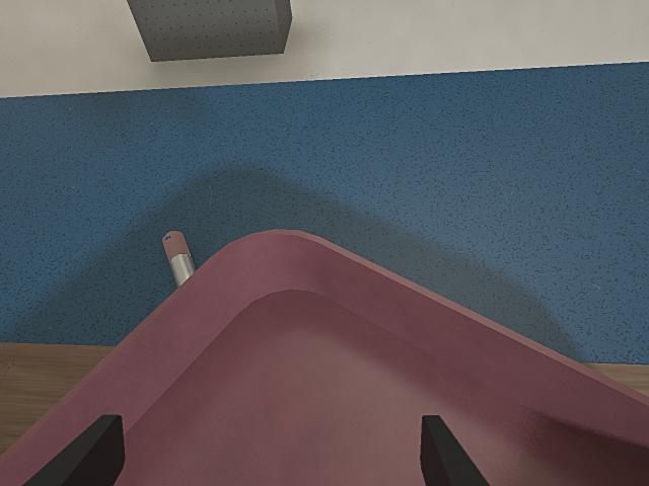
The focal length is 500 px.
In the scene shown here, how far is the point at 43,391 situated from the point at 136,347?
8.9 cm

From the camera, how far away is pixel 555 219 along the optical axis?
1.060 ft

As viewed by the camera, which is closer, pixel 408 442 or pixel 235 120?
pixel 408 442

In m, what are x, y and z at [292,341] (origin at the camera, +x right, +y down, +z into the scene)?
(-0.018, 0.056, 0.281)

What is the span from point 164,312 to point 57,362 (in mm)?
100

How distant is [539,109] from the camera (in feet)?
1.31

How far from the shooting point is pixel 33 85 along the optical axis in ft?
6.90

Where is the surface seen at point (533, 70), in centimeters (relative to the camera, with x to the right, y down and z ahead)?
(18.4, -15.2, 43.6)

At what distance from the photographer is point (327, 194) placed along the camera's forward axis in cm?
36.1

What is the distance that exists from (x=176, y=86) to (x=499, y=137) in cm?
182.7

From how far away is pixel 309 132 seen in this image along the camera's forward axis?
16.24 inches

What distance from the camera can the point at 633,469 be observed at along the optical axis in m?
0.22

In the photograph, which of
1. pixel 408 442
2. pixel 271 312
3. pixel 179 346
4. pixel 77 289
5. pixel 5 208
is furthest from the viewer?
pixel 5 208

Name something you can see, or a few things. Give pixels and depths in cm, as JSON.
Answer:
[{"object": "battery", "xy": [178, 256], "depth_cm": 31.8}]

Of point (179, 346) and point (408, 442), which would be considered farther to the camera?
point (179, 346)

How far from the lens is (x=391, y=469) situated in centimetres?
23.1

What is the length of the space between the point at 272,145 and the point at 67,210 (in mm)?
166

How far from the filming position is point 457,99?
0.42 metres
